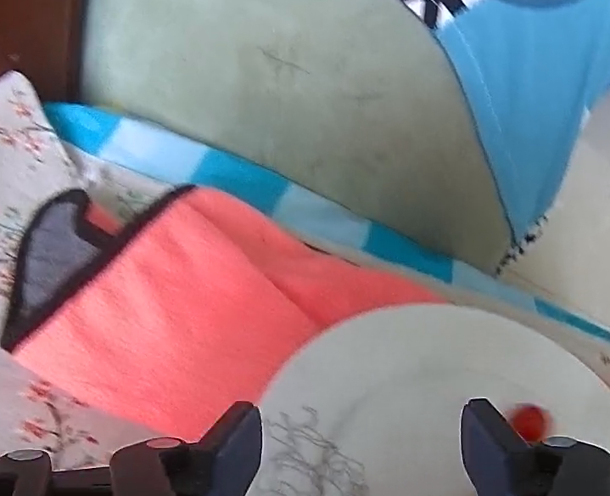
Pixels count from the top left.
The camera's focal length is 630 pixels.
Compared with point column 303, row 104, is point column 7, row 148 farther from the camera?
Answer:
No.
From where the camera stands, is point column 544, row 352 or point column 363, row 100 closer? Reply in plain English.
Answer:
It looks like point column 544, row 352 is nearer.
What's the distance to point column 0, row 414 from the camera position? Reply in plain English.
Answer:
I'd say 23.0 centimeters.
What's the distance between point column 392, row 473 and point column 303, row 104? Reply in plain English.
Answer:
They're about 21.8 centimeters apart.
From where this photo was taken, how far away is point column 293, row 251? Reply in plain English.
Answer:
About 32.3 centimeters from the camera.
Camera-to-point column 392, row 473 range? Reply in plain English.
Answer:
The camera is 24.5 centimeters from point column 392, row 473.
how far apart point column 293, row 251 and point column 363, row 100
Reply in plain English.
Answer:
Close to 9.7 centimeters.
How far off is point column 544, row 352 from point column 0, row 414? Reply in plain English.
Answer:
About 25.1 centimeters, straight-line.
